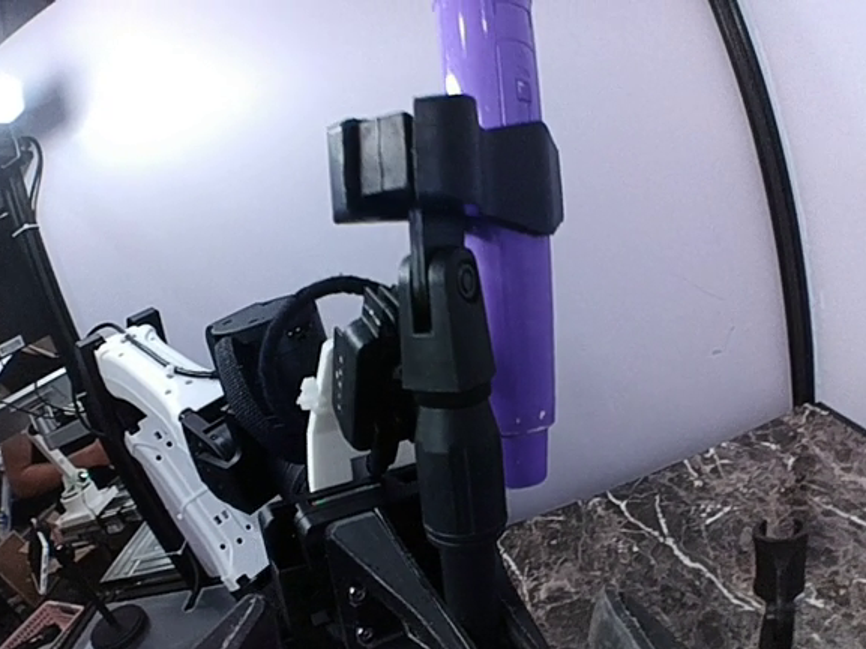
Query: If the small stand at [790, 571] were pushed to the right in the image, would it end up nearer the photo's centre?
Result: No.
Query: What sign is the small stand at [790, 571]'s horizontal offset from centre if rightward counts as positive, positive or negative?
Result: Positive.
